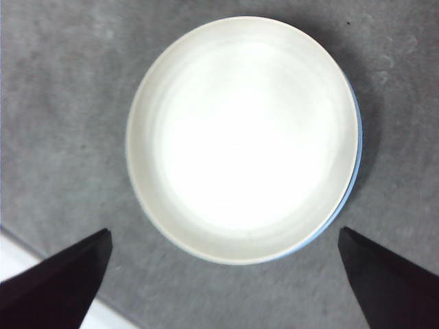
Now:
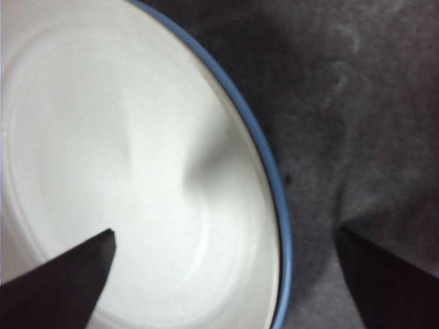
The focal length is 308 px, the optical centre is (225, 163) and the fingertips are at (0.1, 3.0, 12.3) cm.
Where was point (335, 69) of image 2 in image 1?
[381, 74]
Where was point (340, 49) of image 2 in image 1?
[384, 65]
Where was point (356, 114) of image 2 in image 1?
[390, 95]
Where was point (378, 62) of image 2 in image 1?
[402, 72]
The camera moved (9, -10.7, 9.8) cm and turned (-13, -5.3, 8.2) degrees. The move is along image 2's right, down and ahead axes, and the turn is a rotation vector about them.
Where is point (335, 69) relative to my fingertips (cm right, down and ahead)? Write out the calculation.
Match in image 1: (381, 74)
Lens distortion: small
With the camera's turn undone = (381, 74) rotated by (13, 5.3, -8.2) degrees = (417, -45)
Shift in y = -45 − 69 = -114 px
Pixels from centre = -45 − 163 = -208 px
Depth = (focal length × move down − pixels from centre × move ahead) / shift = (308 × (-10.7) − (-208) × 9.8) / (-114) = (-3295.6 − (-2038.4)) / (-114) = -1257.2 / (-114) = 11.0 cm
Right of the camera = (x − centre x) × depth / focal length = (335 − 225) × 11.0 / 308 = 3.9 cm
Down from the camera = (y − centre y) × depth / focal length = (69 − 163) × 11.0 / 308 = -3.4 cm
From the fingertips = (right, down, depth) − fingertips = (3.9, -3.4, 11.0) − (0.1, 3.0, 12.3) = (3.8, -6.4, -1.3) cm
Between the fingers? no
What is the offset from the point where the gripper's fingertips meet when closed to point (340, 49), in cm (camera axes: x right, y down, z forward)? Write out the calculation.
Match in image 1: (384, 65)
Lens distortion: small
With the camera's turn undone = (384, 65) rotated by (13, 5.3, -8.2) degrees = (420, -57)
Shift in y = -57 − 49 = -106 px
Pixels from centre = -57 − 163 = -220 px
Depth = (focal length × move down − pixels from centre × move ahead) / shift = (308 × (-10.7) − (-220) × 9.8) / (-106) = (-3295.6 − (-2156)) / (-106) = -1139.6 / (-106) = 10.8 cm
Right of the camera = (x − centre x) × depth / focal length = (340 − 225) × 10.8 / 308 = 4.0 cm
Down from the camera = (y − centre y) × depth / focal length = (49 − 163) × 10.8 / 308 = -4.0 cm
From the fingertips = (right, down, depth) − fingertips = (4.0, -4.0, 10.8) − (0.1, 3.0, 12.3) = (3.9, -7.0, -1.5) cm
Between the fingers? no
